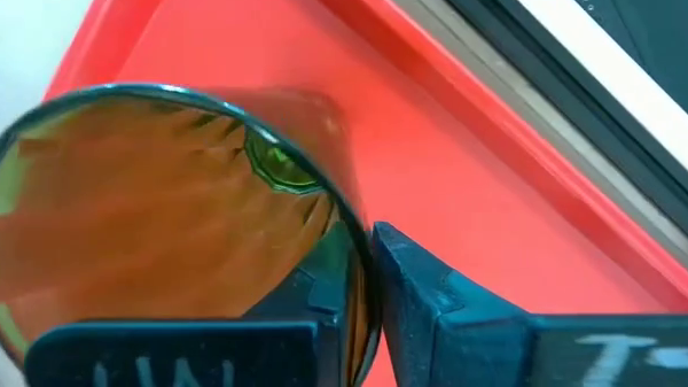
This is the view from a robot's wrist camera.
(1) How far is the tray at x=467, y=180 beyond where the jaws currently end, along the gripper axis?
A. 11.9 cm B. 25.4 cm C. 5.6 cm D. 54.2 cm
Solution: A
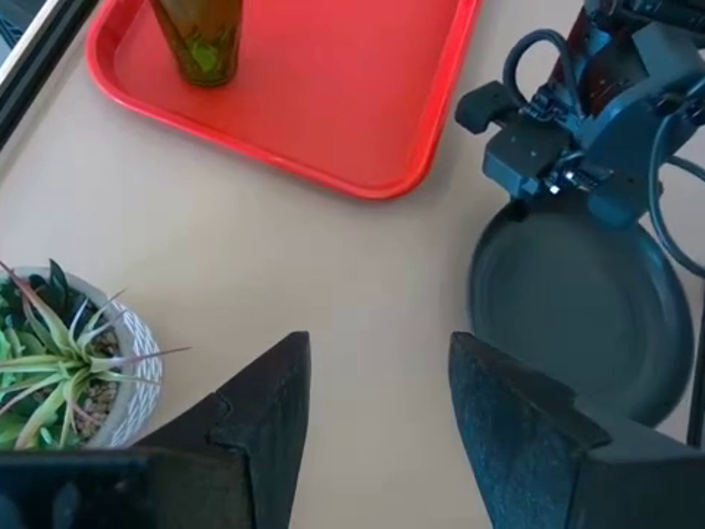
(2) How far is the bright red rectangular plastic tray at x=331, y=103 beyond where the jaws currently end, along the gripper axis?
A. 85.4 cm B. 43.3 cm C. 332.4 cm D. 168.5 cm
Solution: B
